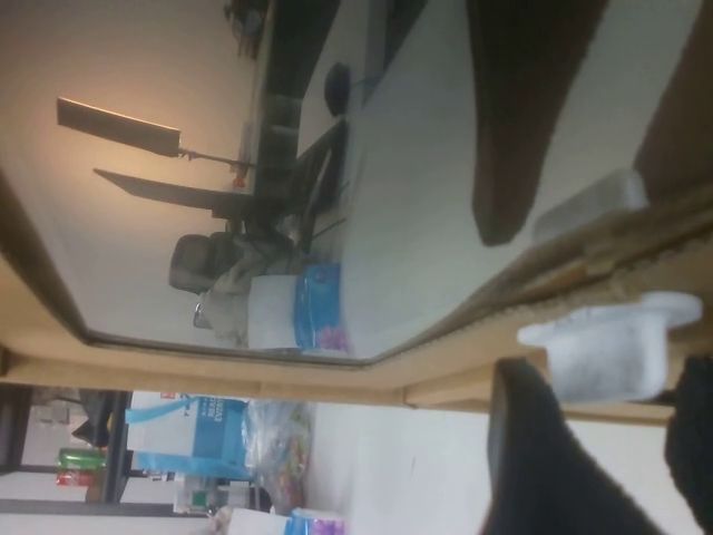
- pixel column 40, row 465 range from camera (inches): 115.0
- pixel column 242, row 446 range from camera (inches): 50.5
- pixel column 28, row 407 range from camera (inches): 115.2
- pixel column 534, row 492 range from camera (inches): 1.8
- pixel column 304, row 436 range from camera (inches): 47.1
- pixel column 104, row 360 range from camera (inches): 8.1
